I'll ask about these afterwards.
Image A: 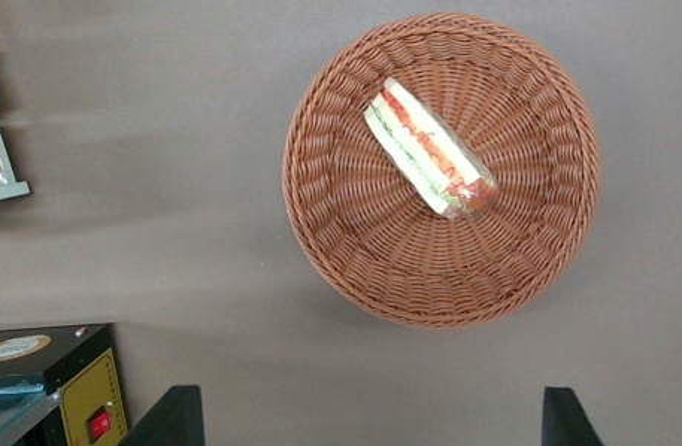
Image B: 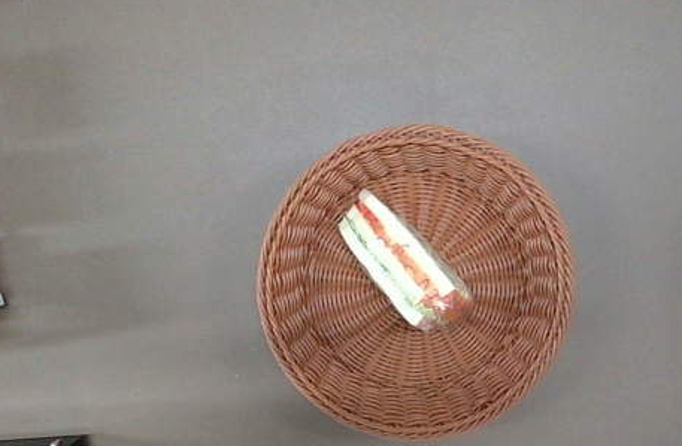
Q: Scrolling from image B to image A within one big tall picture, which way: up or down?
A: down
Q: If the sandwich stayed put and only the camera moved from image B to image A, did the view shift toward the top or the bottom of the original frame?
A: the bottom
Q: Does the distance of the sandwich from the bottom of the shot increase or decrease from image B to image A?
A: increase
